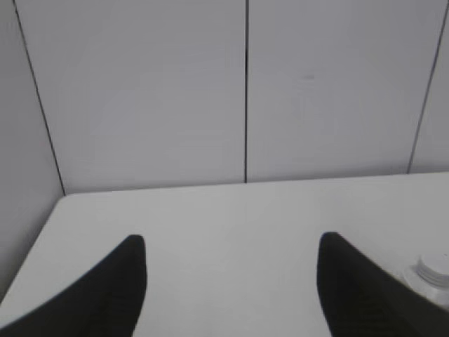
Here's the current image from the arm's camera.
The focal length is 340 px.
| planar fingertip move to the cap at pixel column 433, row 269 | 8.6 inches right and 6.8 inches down |
